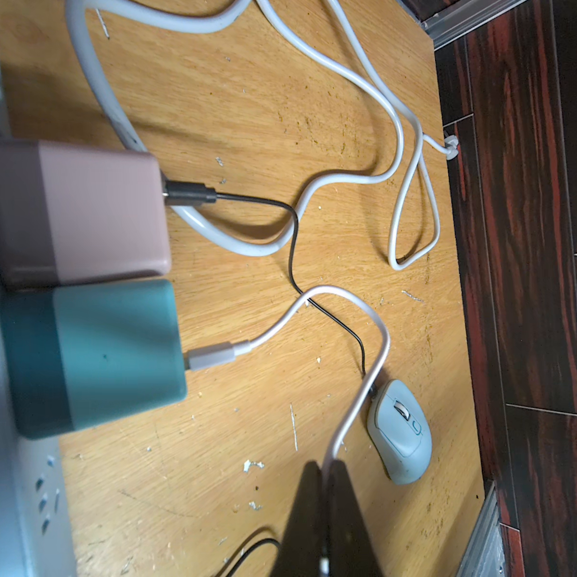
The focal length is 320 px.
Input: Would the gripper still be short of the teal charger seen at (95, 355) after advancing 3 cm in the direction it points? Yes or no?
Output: No.
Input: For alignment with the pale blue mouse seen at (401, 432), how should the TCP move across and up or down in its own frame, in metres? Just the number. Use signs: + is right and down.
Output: (0.074, 0.149)
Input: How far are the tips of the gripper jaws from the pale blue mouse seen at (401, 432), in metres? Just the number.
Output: 0.220
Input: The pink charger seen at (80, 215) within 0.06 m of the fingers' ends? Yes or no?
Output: No.
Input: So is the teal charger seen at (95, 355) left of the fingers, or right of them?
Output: left
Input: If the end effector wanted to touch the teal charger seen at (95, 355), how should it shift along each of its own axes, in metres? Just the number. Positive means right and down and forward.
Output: (-0.066, -0.029, 0.016)
